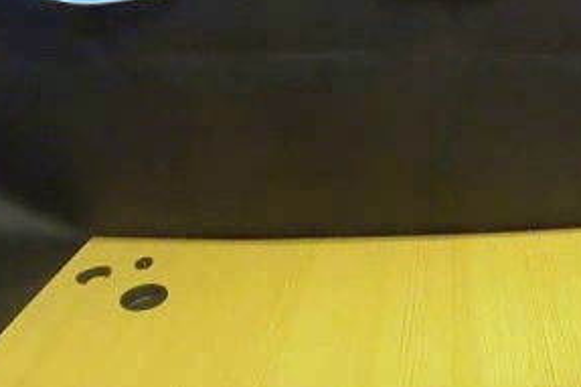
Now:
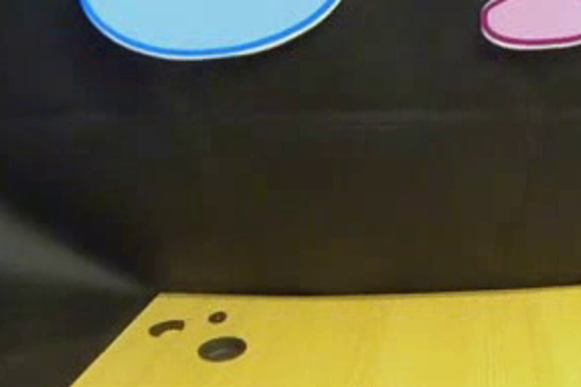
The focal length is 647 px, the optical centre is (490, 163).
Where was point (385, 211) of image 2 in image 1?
[302, 157]
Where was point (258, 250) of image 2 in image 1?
[178, 196]
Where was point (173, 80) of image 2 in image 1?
[81, 24]
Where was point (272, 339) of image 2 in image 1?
[194, 286]
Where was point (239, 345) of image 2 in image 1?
[161, 293]
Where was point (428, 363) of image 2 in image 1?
[341, 316]
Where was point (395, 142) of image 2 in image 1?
[309, 86]
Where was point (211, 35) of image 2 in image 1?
out of view
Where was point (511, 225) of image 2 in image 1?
[432, 172]
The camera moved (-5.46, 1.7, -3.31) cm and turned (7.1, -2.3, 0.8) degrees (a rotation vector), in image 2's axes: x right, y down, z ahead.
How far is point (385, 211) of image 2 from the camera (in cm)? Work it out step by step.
Same point in image 1: (302, 157)
Lens distortion: too large to triangulate
Estimated depth ≈ 68.4 cm
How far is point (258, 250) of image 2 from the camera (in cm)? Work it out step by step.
Same point in image 1: (178, 196)
Lens distortion: too large to triangulate
Estimated depth ≈ 69.6 cm
